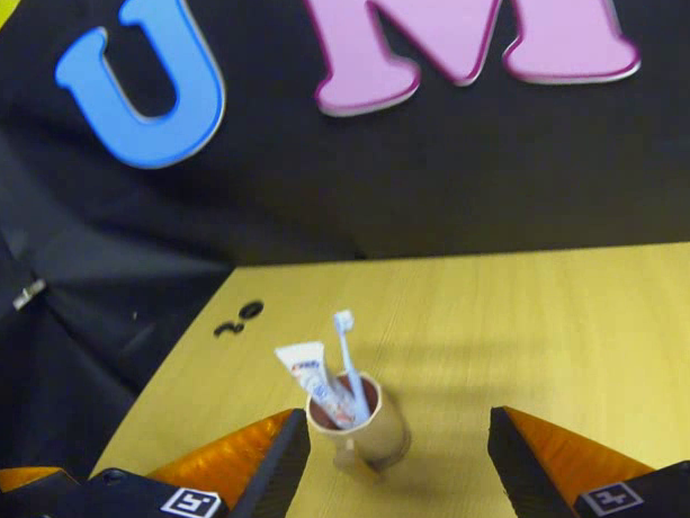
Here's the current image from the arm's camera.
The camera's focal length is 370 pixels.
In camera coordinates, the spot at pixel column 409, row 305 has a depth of 0.536 metres.
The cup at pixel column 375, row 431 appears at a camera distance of 0.296 metres.
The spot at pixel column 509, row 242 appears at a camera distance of 0.500 metres.
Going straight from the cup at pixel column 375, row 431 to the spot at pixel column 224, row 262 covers 0.560 metres.
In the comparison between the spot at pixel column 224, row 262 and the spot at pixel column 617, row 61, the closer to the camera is the spot at pixel column 617, row 61.
